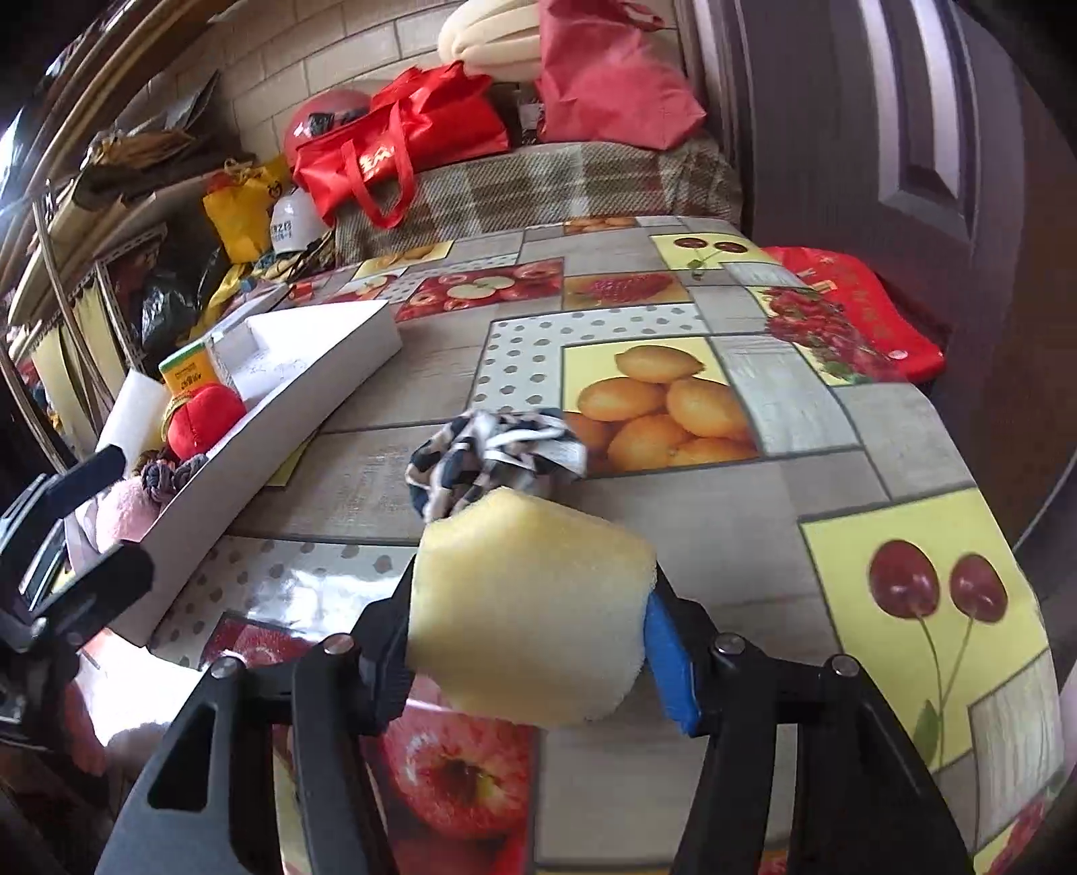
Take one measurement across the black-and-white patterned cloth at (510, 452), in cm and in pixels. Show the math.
Physical span ~ 7.1 cm
Edges: (406, 478), (577, 437)
Apparent span = sqrt((577 - 406)**2 + (478 - 437)**2) = 176 px
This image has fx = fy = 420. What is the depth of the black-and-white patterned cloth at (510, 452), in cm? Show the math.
Distance from the camera = focal length * physical span / apparent span = 420 * 7.1 / 176 = 16.9 cm
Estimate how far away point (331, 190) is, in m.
0.58
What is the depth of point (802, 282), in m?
0.31
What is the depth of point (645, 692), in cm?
11.3
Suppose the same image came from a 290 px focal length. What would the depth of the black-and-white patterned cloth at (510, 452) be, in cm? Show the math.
Distance from the camera = focal length * physical span / apparent span = 290 * 7.1 / 176 = 11.7 cm
